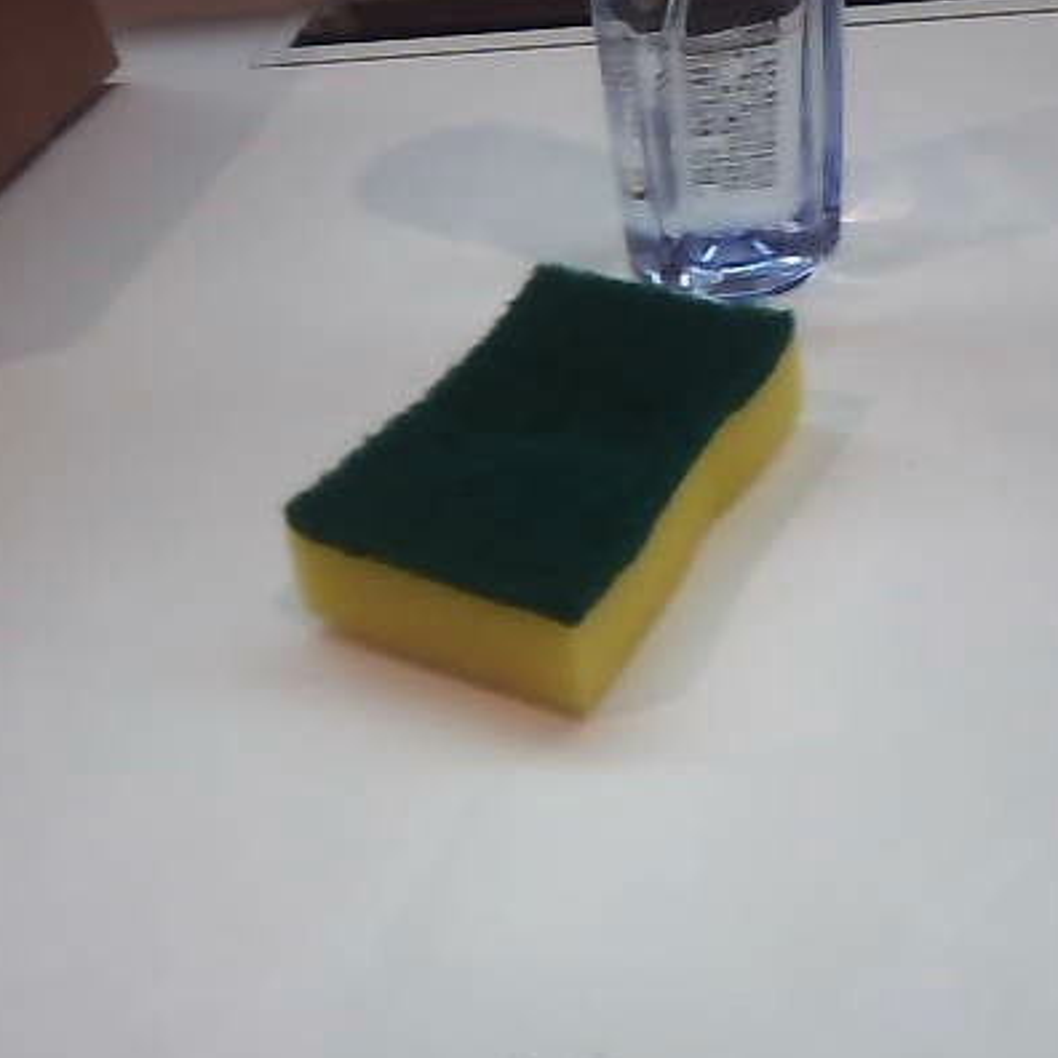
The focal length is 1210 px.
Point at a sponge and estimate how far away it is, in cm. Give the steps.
Pixel: (543, 479)
Opposite edges: (436, 383), (691, 564)
Size in pixels = sqrt((691 - 436)^2 + (564 - 383)^2) = 313 px
Real size ≈ 7.0 cm
Distance from the camera = focal length * real size / size in pixels = 1210 * 7.0 / 313 = 27.1 cm
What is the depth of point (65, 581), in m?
0.280
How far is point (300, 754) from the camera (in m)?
0.237
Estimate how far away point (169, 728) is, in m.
0.245
